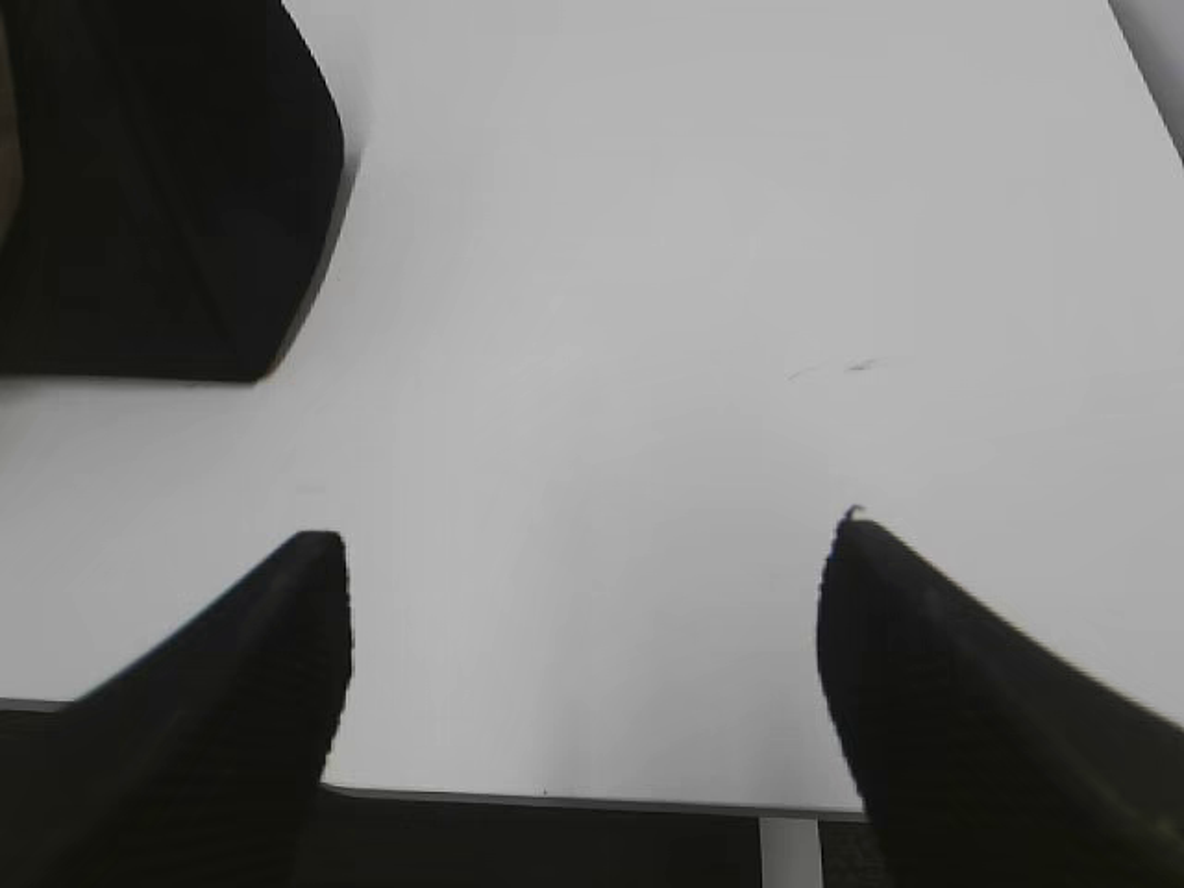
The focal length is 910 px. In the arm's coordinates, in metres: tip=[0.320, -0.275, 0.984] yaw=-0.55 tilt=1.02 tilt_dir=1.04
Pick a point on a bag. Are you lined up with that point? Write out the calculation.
Bag: pixel (150, 185)
Spot straight below the gripper: (603, 841)
Error right in the picture: about -0.149 m
Error up in the picture: about 0.196 m
Picture right, in the arm's axes = (cos(yaw), sin(yaw)) = (cos(-0.55), sin(-0.55)) = (0.853, -0.523)
Picture up, in the arm's axes = (-sin(yaw), cos(yaw)) = (0.523, 0.853)
Move = error right * picture right + error up * picture up = -0.149 * (0.853, -0.523) + 0.196 * (0.523, 0.853) = (-0.025, 0.245) m
Target = tip + move = (0.320, -0.275) + (-0.025, 0.245) = (0.295, -0.030) m
Length of the move = sqrt((-0.025)^2 + 0.245^2) = 0.246 m
Lined up (within 0.02 m)? 0.246 >= 0.02, so no
